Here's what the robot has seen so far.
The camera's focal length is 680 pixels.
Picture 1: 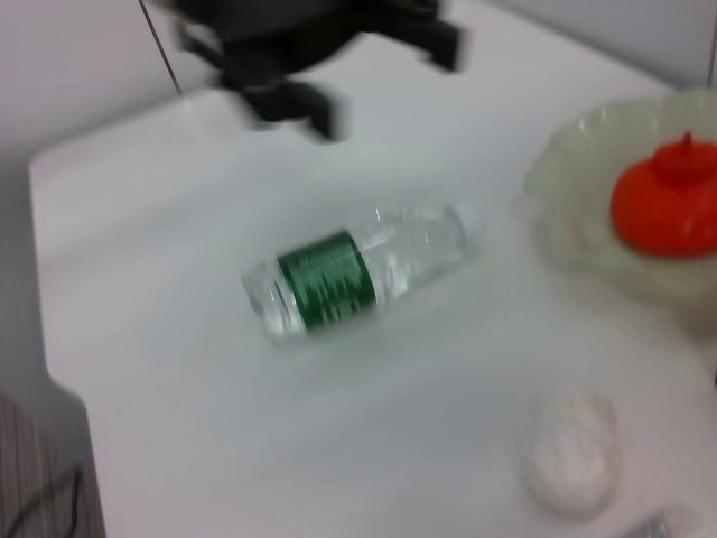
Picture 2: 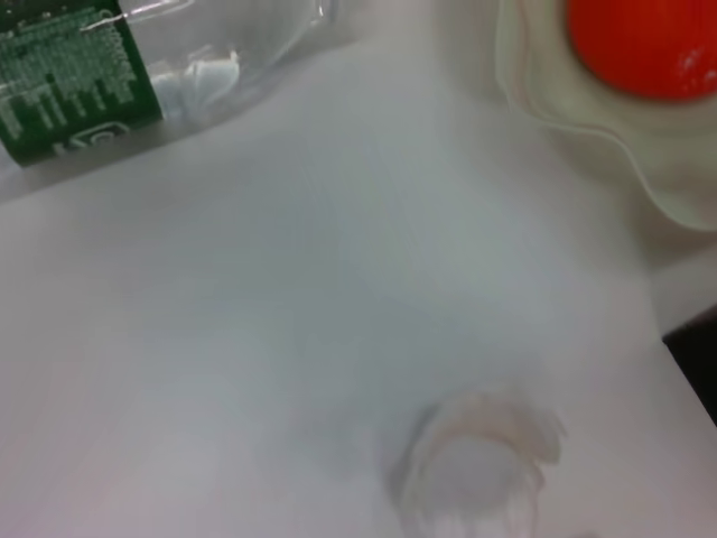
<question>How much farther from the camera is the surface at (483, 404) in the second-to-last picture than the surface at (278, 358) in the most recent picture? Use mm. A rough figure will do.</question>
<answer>157 millimeters</answer>
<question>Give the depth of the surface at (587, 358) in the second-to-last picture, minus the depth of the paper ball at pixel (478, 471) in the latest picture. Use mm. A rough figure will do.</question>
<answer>172 millimeters</answer>
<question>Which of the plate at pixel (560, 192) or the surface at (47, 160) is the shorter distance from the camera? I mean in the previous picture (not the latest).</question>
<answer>the plate at pixel (560, 192)</answer>
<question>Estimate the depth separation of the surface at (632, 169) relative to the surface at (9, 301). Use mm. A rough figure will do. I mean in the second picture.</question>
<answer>around 44 millimeters</answer>
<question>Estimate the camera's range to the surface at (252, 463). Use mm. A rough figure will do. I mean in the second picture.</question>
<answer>around 248 millimeters</answer>
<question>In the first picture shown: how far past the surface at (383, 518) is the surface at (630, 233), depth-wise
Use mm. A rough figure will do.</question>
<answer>around 93 millimeters</answer>
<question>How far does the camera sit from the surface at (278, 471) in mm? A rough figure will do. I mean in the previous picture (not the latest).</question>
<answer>around 413 millimeters</answer>
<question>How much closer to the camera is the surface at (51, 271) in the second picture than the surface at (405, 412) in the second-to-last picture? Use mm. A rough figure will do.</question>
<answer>164 millimeters</answer>
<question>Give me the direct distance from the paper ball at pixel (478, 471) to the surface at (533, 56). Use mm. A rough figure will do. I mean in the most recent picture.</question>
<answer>around 181 millimeters</answer>
